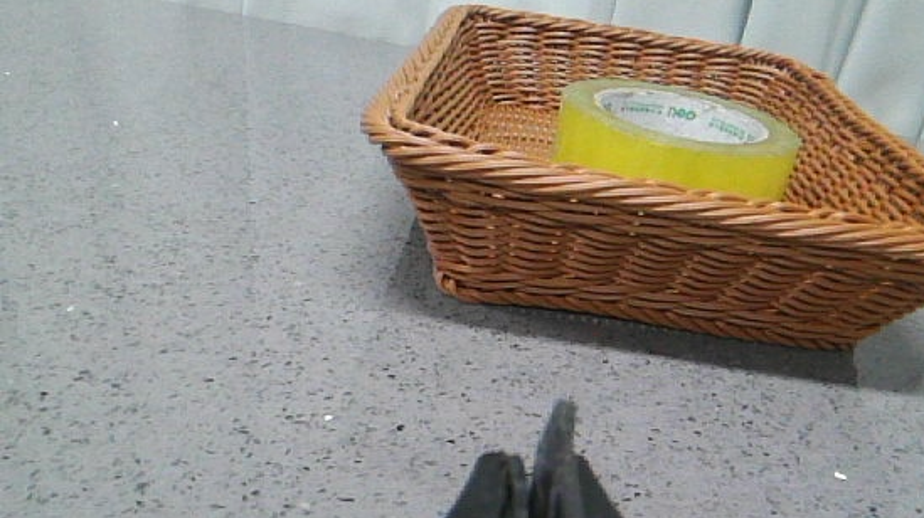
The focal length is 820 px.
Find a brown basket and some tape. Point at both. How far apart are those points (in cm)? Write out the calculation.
Brown basket: pixel (877, 229), depth: about 27.3 cm
Tape: pixel (633, 128), depth: about 34.5 cm
Gap across the image: about 8.8 cm
Depth gap = 34.5 - 27.3 = 7.2 cm
Distance = sqrt(gap across the image^2 + depth gap^2) = sqrt(8.8^2 + 7.2^2) = 11.4 cm
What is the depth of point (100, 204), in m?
0.343
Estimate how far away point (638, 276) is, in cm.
30.4
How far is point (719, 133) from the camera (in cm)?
41.3
